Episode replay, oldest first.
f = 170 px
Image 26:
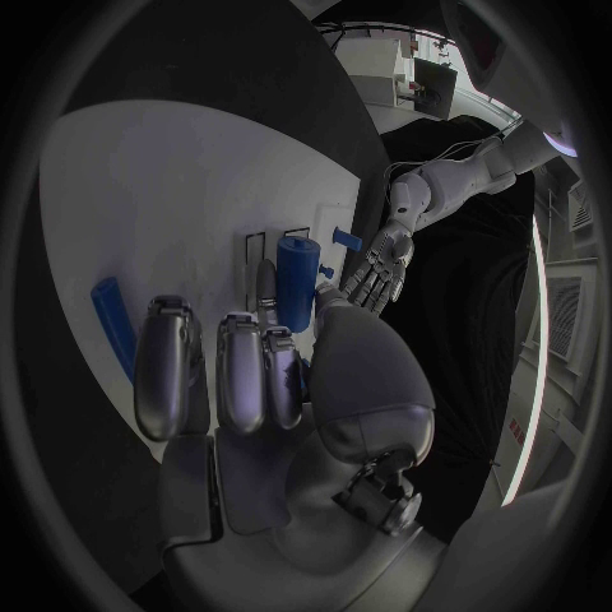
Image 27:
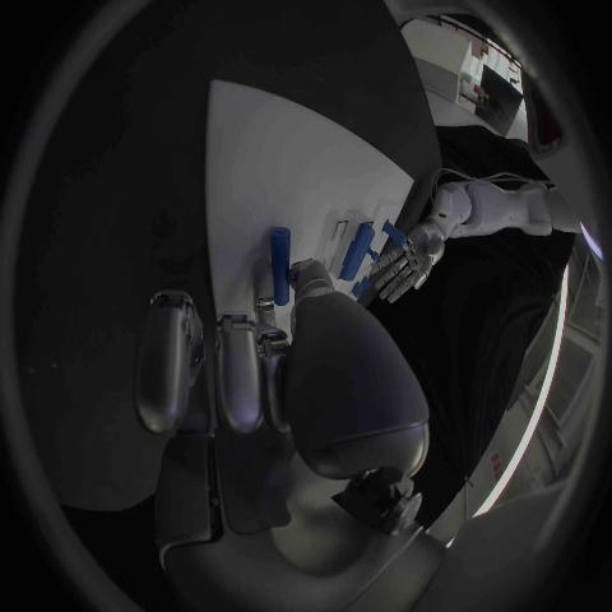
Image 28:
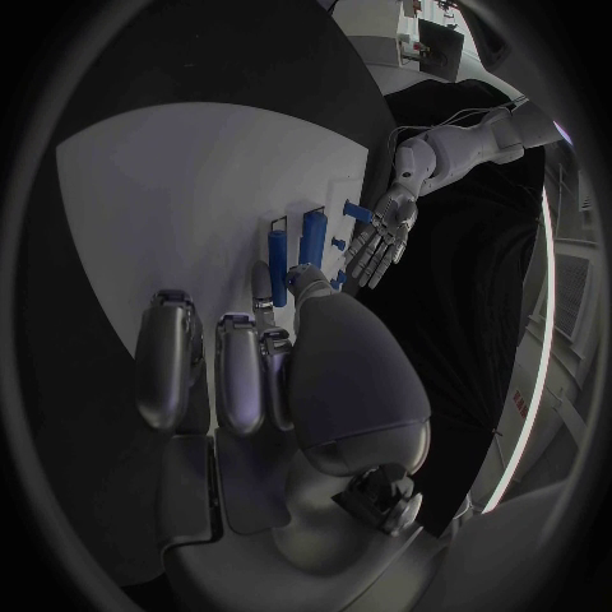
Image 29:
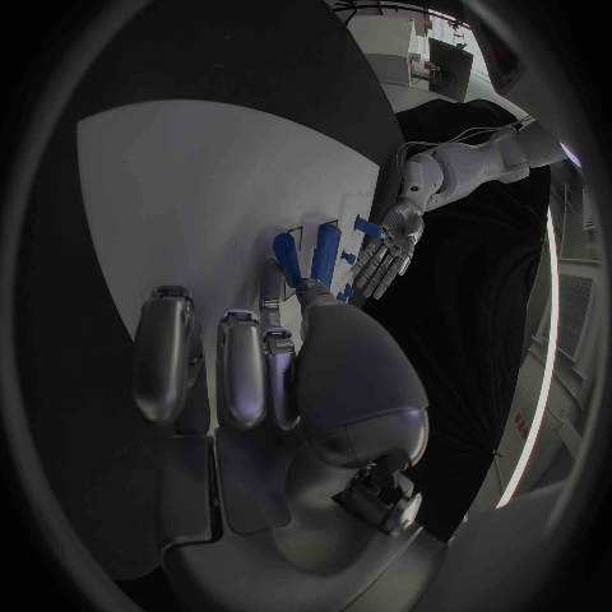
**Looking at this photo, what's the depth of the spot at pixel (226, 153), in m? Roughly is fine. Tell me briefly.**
About 0.08 meters from the camera.

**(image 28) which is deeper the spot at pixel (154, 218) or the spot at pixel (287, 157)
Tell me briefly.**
It would be the spot at pixel (287, 157).

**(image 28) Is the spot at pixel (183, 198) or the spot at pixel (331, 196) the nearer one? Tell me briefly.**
I'd say the spot at pixel (183, 198).

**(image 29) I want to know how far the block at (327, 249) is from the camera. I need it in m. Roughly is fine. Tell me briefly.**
Somewhere near 0.18 meters.

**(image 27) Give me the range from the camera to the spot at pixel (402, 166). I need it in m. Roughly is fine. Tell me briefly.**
Maybe 0.23 meters.

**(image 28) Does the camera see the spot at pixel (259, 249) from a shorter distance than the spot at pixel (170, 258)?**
no

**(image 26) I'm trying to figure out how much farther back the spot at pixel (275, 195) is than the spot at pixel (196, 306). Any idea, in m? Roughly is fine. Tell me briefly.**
Estimated 0.03 meters.

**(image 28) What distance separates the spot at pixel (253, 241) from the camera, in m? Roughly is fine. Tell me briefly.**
0.14 meters from the camera.

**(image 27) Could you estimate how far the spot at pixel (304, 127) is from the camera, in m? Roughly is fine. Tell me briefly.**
Roughly 0.09 meters.

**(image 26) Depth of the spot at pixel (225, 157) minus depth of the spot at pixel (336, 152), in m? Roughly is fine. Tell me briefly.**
Looks like -0.11 meters.

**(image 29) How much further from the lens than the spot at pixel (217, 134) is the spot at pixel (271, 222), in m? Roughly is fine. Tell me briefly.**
By about 0.06 meters.

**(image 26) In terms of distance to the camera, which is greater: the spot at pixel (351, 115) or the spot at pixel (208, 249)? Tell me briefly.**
The spot at pixel (351, 115).

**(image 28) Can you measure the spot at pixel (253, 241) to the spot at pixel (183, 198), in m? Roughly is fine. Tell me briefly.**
0.07 meters or so.

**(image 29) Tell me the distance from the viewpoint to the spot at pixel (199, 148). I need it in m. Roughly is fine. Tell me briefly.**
It's roughly 0.07 meters from the lens.

